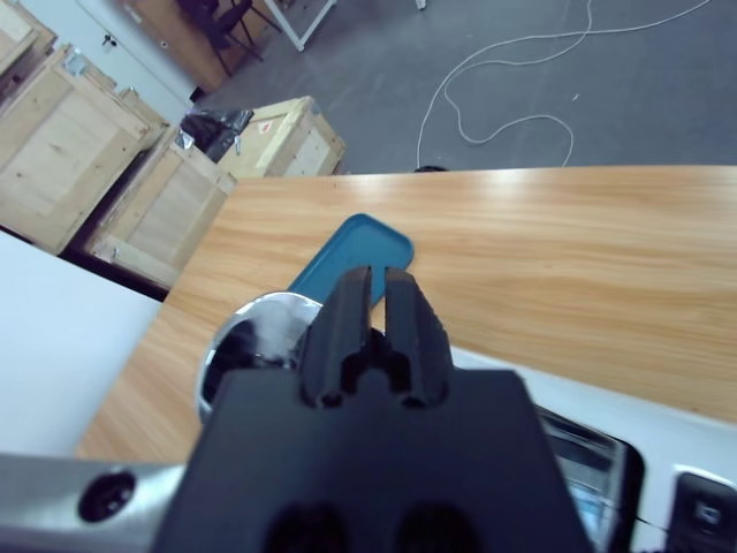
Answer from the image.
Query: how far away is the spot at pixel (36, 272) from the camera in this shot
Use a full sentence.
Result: The estimated depth of the spot at pixel (36, 272) from the camera is 2.2ft.
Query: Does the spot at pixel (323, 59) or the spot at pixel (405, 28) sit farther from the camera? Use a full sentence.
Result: Ranking the spot at pixel (323, 59) and the spot at pixel (405, 28) by depth, the farther comes out as the spot at pixel (323, 59).
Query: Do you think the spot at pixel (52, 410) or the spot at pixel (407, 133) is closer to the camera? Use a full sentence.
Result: When the spot at pixel (52, 410) and the spot at pixel (407, 133) are compared by distance to the camera, the closer is the spot at pixel (52, 410).
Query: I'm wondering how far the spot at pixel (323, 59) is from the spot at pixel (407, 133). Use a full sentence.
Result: The spot at pixel (407, 133) and the spot at pixel (323, 59) sit about 5.0ft from each other.
